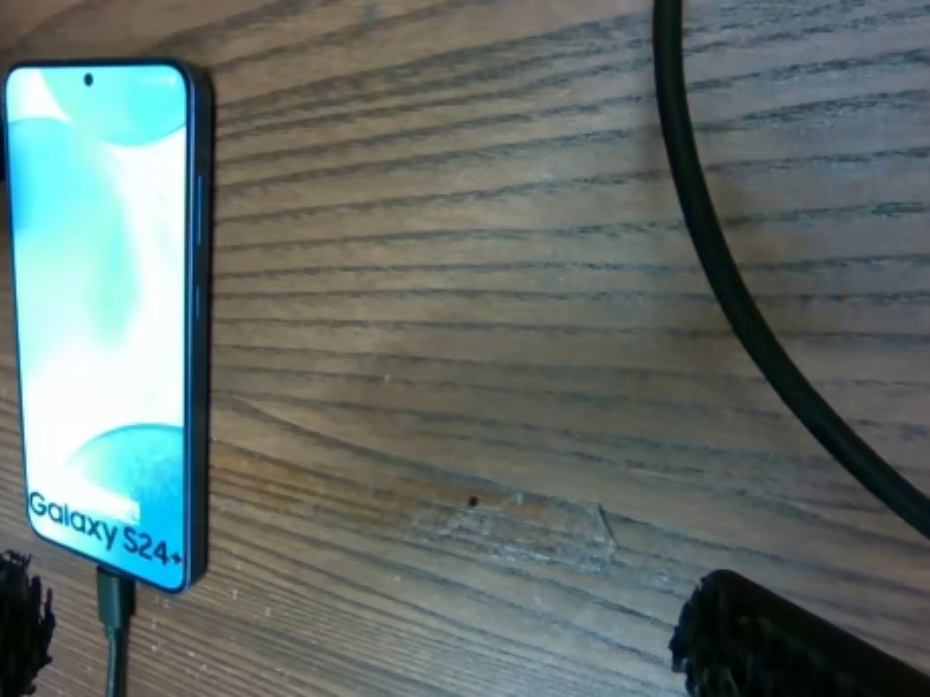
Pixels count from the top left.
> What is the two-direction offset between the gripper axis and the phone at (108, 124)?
left 0.077 m, up 0.055 m
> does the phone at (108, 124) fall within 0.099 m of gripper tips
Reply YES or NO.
NO
